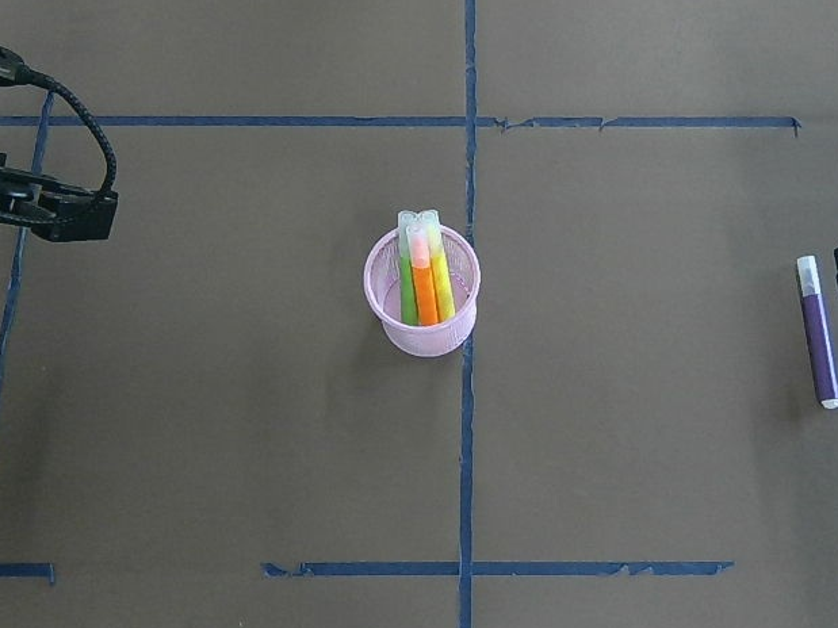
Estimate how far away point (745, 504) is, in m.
0.775
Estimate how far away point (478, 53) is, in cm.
92.5
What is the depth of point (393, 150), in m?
0.887
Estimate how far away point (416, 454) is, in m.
0.788
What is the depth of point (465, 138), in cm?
89.1
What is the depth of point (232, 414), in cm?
79.7
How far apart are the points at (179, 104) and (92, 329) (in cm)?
22.6
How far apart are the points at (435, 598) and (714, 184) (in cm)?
43.8
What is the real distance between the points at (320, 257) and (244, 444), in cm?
17.4
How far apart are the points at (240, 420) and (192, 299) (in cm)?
11.7
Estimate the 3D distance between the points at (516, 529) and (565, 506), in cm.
4.4
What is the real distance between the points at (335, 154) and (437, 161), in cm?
9.7
